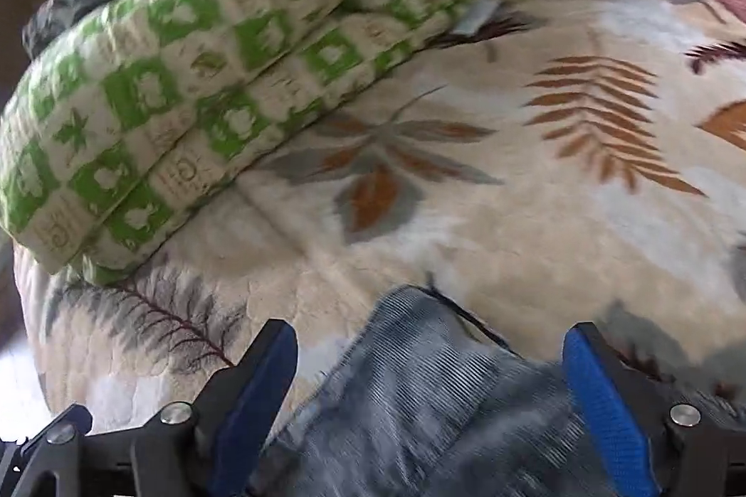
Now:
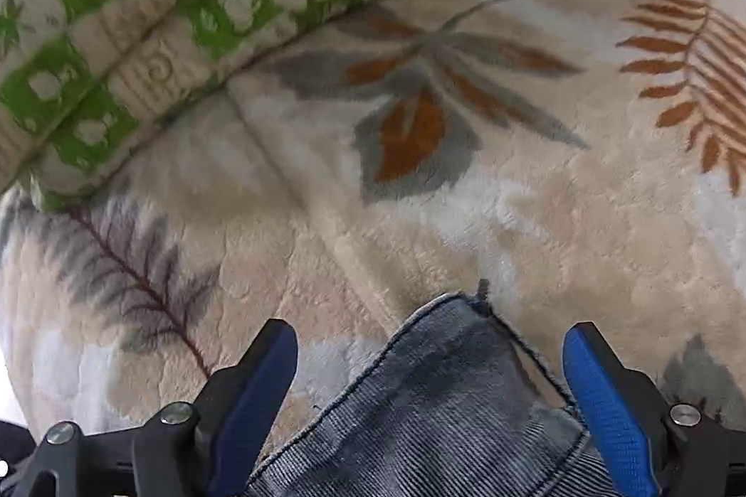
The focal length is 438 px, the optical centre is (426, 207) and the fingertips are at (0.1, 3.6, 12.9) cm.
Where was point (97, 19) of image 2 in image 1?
[142, 130]
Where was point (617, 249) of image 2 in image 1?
[535, 248]
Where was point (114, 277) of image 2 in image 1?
[162, 324]
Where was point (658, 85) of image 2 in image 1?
[558, 128]
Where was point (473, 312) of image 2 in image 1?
[423, 294]
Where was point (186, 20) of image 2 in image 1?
[203, 133]
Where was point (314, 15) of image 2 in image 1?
[295, 124]
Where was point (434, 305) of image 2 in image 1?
[396, 291]
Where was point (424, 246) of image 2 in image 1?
[390, 265]
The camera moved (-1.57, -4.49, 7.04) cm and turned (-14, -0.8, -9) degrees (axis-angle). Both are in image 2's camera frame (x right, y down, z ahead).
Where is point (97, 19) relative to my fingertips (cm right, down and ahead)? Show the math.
Same point in image 1: (142, 130)
Lens distortion: too large to triangulate
Depth by eye ≈ 13.2 cm
Right of the camera ≈ -13.8 cm
Down from the camera ≈ -7.9 cm
From the fingertips = (right, down, depth) - fingertips = (-13.8, -7.9, 13.2) - (0.1, 3.6, 12.9) = (-13.9, -11.5, 0.3) cm
Between the fingers? no
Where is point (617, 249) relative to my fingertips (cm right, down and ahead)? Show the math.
Same point in image 1: (535, 248)
Lens distortion: small
With the camera's turn undone = (535, 248) rotated by (14, 0.8, 9) degrees = (542, 158)
Parallax in y = 158 - 249 = -91 px
Pixels from centre = 158 - 207 = -49 px
Depth = (focal length × move down - pixels from centre × move ahead) / parallax = (438 × (-4.49) - (-49) × 7.04) / (-91) = (-1966.62 - (-344.96)) / (-91) = -1621.66 / (-91) = 17.8 cm
Right of the camera ≈ 8.4 cm
Down from the camera ≈ 1.8 cm
From the fingertips = (right, down, depth) - fingertips = (8.4, 1.8, 17.8) - (0.1, 3.6, 12.9) = (8.3, -1.8, 4.9) cm
Between the fingers? no
